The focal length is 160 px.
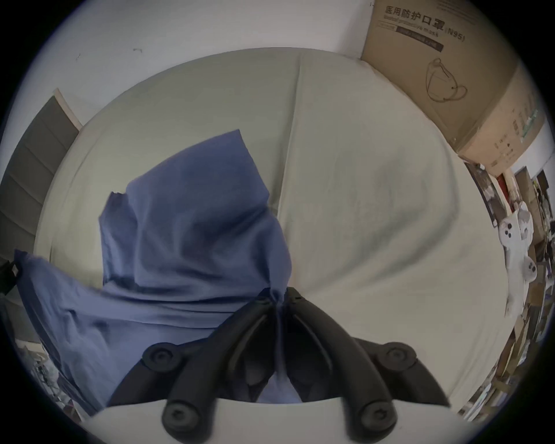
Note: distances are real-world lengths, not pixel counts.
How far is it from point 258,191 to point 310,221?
4.8cm

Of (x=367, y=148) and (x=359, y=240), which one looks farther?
(x=367, y=148)

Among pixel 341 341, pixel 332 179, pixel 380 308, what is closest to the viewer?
pixel 341 341

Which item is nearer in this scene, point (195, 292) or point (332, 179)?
point (195, 292)

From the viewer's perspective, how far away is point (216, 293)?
108 mm

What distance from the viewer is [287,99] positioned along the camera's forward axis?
0.629ft

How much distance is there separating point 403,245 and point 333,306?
0.279 ft

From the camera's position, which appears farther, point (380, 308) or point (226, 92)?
point (226, 92)

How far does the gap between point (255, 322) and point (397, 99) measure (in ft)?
1.527

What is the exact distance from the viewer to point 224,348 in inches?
1.95

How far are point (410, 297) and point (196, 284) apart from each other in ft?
0.590

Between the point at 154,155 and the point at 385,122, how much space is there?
327mm

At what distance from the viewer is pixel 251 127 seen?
0.546 feet

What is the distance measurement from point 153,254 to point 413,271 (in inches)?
8.99

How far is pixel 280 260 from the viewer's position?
0.112 meters

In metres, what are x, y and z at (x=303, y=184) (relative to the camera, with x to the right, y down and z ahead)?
(0.022, -0.033, 0.138)

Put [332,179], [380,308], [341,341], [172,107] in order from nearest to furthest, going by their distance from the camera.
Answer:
[341,341] < [380,308] < [332,179] < [172,107]

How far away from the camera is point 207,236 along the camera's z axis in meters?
0.124

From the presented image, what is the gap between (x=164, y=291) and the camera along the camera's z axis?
106mm

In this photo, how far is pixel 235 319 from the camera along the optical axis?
70 mm

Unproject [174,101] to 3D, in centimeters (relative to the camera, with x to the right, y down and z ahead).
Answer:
(-19.1, -22.2, 20.9)

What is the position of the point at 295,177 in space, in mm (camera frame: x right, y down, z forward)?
(16, -39, 141)

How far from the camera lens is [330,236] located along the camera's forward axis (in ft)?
0.402
